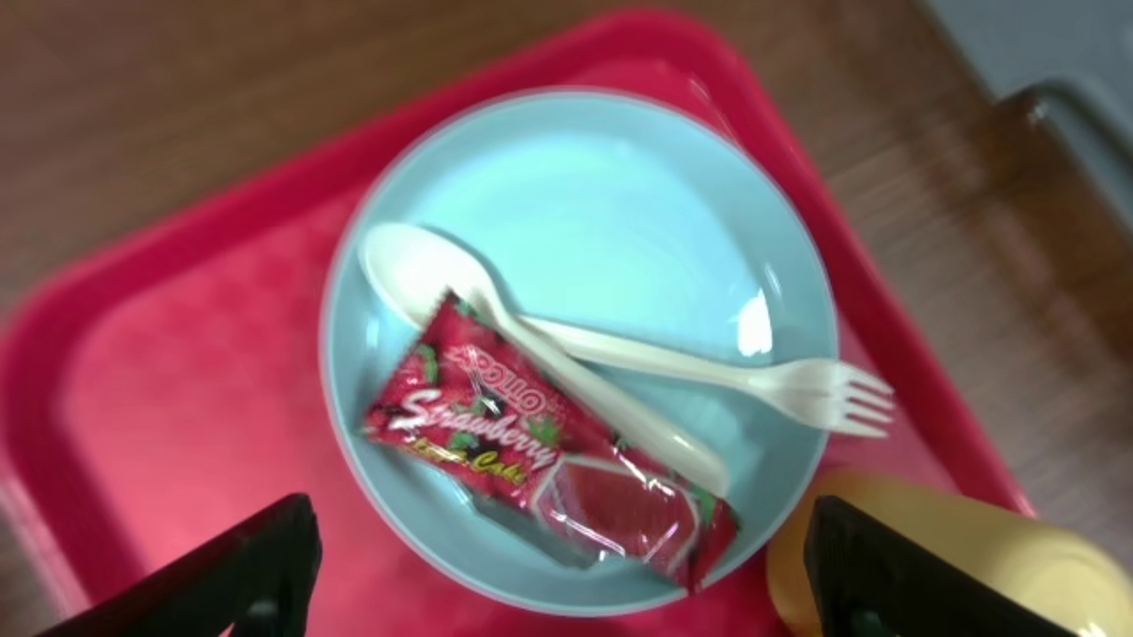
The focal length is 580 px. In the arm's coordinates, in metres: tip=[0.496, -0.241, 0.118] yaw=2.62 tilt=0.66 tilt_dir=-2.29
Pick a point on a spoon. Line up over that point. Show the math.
Spoon: pixel (418, 266)
Going straight down, the gripper lands at: (521, 478)
Gap right in the image ≈ -0.037 m
Gap up in the image ≈ 0.072 m
Image right, in the arm's axes = (cos(yaw), sin(yaw)) = (cos(2.62), sin(2.62)) = (-0.867, 0.498)
Image up, in the arm's axes = (-sin(yaw), cos(yaw)) = (-0.498, -0.867)
Move = gap right × image right + gap up × image up = -0.037 × (-0.867, 0.498) + 0.072 × (-0.498, -0.867) = (-0.004, -0.081) m
New position = tip + move = (0.496, -0.241) + (-0.004, -0.081) = (0.492, -0.322) m
Distance to move = √((-0.004)² + (-0.081)²) = 0.081 m
Lined up before moving (within 0.02 m)? 0.081 ≥ 0.02, so no
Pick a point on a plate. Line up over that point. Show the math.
Plate: pixel (631, 227)
Going straight down, the gripper lands at: (521, 478)
Gap right in the image ≈ 0.043 m
Gap up in the image ≈ 0.095 m
Image right, in the arm's axes = (cos(yaw), sin(yaw)) = (cos(2.62), sin(2.62)) = (-0.867, 0.498)
Image up, in the arm's axes = (-sin(yaw), cos(yaw)) = (-0.498, -0.867)
Move = gap right × image right + gap up × image up = 0.043 × (-0.867, 0.498) + 0.095 × (-0.498, -0.867) = (-0.085, -0.061) m
New position = tip + move = (0.496, -0.241) + (-0.085, -0.061) = (0.411, -0.302) m
Distance to move = √((-0.085)² + (-0.061)²) = 0.105 m
Lined up before moving (within 0.02 m)? 0.105 ≥ 0.02, so no
